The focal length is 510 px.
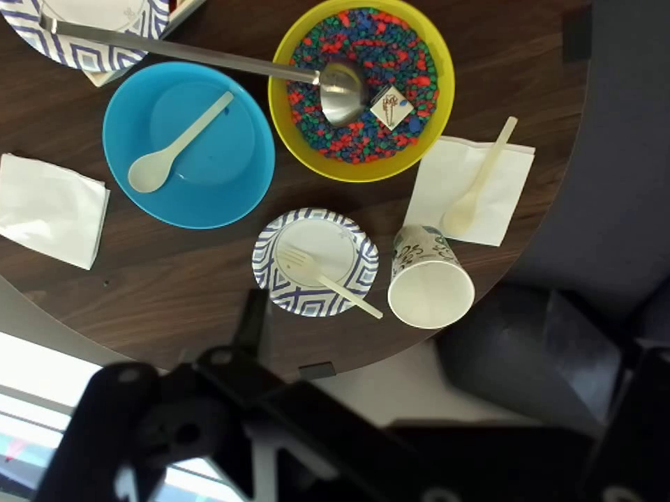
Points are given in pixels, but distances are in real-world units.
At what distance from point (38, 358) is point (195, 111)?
63.1 centimetres

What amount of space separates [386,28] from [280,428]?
46.8cm

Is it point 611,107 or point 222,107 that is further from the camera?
point 611,107

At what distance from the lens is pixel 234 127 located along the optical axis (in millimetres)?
562

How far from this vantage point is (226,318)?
27.63 inches

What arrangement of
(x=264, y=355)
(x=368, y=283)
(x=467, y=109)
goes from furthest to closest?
(x=368, y=283) → (x=467, y=109) → (x=264, y=355)

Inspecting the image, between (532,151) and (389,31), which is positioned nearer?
(389,31)

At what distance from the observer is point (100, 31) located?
0.454m

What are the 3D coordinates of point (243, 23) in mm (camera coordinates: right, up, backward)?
(-93, 231, -516)

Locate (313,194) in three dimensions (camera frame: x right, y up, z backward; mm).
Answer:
(-27, 67, -610)

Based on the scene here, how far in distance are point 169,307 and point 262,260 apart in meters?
0.167

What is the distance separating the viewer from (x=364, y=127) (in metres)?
0.524

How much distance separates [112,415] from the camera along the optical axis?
0.093m

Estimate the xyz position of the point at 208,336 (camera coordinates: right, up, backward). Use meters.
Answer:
(-0.180, -0.122, -0.718)

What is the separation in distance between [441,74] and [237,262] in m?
0.334

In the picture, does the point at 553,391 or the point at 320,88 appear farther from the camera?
the point at 553,391

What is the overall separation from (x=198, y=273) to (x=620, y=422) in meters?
0.621

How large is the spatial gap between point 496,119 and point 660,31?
80.6cm

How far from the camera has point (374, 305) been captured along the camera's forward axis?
685 mm

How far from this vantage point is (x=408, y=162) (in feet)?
1.719

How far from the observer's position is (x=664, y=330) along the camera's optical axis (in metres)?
1.391

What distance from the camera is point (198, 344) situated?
72.5 cm

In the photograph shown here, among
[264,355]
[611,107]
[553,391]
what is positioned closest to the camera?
[264,355]
